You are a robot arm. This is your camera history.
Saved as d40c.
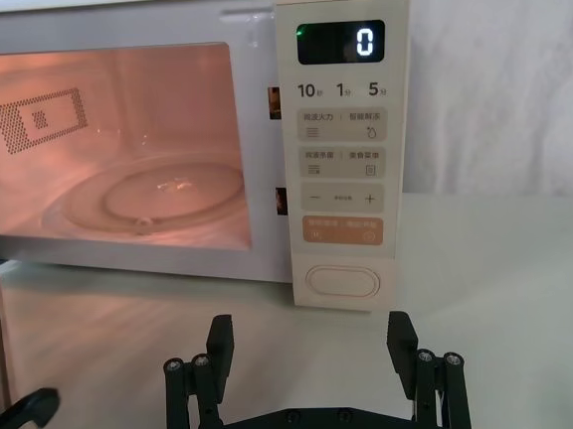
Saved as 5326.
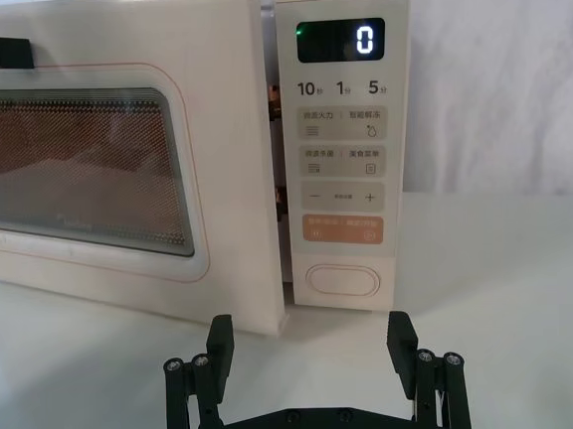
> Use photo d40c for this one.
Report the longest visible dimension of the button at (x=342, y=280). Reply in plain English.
End to end, the button at (x=342, y=280) spans about 2.3 in.
